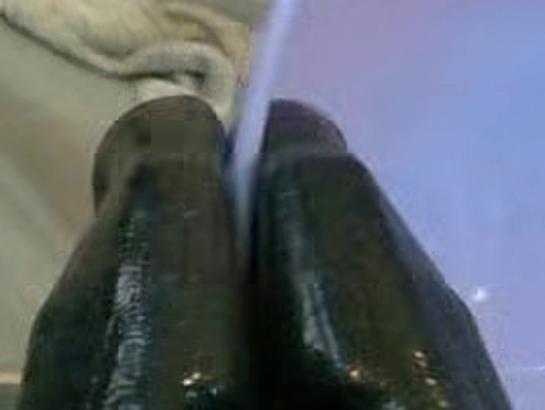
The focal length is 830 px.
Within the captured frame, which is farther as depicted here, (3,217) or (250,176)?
(3,217)

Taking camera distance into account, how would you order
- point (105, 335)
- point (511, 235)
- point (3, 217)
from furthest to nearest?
1. point (3, 217)
2. point (511, 235)
3. point (105, 335)

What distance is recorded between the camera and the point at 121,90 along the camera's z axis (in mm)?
395

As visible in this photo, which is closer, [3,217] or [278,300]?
[278,300]

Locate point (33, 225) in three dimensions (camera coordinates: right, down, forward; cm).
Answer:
(-8.4, 0.7, 28.6)

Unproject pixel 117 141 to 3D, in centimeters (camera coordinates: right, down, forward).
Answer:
(-1.5, -0.6, 8.0)

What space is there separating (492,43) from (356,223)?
60mm

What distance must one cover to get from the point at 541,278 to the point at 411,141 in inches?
1.35

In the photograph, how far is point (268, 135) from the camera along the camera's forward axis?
0.080 metres

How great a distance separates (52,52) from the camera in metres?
0.393

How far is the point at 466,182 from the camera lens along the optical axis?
0.401 feet

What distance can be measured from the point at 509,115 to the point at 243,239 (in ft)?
0.207

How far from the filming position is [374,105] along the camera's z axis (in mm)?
110

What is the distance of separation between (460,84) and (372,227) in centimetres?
5.6

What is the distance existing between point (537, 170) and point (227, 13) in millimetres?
359

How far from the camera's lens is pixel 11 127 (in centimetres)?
32.7

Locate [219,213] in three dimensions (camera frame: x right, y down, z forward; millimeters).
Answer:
(-5, 1, 69)

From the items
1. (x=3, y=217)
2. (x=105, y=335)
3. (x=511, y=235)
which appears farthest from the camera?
(x=3, y=217)

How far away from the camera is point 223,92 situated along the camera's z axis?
41.4 cm

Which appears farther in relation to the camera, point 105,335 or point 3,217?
point 3,217

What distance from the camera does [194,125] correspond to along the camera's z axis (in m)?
0.080

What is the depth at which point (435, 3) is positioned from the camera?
0.111 metres
